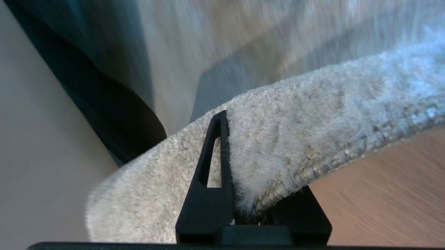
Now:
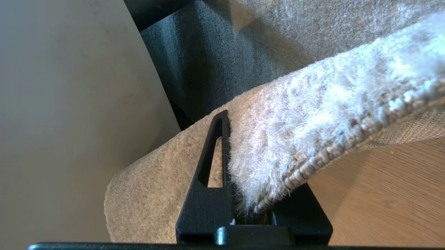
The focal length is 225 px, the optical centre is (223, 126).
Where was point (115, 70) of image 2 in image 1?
out of view
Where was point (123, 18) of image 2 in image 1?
out of view
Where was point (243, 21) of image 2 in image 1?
out of view
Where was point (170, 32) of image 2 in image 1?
out of view
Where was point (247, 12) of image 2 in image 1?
out of view
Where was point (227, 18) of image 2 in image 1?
out of view
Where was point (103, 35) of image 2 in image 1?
out of view
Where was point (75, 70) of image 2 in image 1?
out of view
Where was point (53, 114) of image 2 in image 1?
out of view
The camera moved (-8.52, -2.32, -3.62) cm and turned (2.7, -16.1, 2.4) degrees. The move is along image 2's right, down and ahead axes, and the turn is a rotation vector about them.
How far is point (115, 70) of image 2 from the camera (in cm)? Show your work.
Same point in image 1: out of view, so can't triangulate
Depth ≈ 22.9 cm
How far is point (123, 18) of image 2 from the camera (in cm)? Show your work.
Same point in image 1: out of view, so can't triangulate
Depth ≈ 22.4 cm
